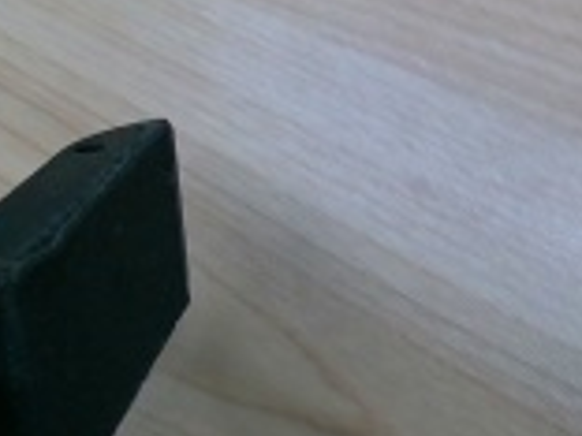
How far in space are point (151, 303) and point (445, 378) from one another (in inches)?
1.57

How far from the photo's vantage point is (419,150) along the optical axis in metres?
0.119

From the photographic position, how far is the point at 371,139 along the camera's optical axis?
121 mm

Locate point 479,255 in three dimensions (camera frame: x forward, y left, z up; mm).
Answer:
(112, -26, -5)

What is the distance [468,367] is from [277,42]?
5.9 cm

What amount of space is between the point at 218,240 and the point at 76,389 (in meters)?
0.044

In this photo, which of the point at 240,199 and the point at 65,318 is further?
the point at 240,199

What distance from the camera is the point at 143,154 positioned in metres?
0.088

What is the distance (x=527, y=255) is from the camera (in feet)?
0.363

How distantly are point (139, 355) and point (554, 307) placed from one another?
2.13 inches

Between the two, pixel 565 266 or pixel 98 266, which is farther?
pixel 565 266

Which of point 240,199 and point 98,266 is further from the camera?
point 240,199

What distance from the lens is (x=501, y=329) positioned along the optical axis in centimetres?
10.7

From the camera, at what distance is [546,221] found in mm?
112

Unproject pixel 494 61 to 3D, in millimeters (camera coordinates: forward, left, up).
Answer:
(123, -32, 25)

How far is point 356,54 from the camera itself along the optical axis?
0.416 feet

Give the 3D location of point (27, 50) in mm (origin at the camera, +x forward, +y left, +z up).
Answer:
(135, 41, 27)

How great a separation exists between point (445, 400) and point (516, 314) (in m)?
0.015

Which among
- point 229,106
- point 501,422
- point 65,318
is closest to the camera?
point 65,318

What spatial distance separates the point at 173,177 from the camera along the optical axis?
0.095 metres

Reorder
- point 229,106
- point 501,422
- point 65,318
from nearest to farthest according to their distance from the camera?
1. point 65,318
2. point 501,422
3. point 229,106

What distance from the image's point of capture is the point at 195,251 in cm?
11.8

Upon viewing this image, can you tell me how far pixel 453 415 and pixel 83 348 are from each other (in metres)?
0.049
